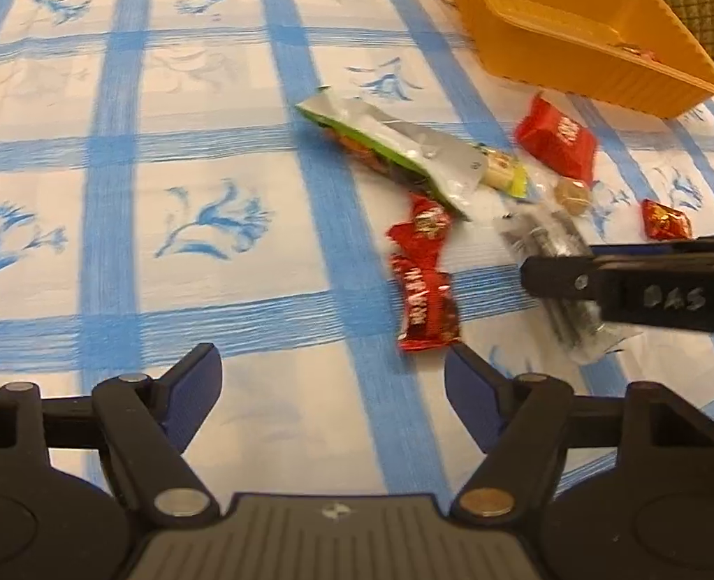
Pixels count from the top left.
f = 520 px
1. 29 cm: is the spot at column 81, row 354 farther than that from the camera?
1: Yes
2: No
2: No
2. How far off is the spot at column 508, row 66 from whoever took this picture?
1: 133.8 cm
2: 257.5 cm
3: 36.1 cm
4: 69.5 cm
3: 36.1 cm
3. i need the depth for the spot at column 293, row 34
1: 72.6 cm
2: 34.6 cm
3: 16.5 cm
2: 34.6 cm
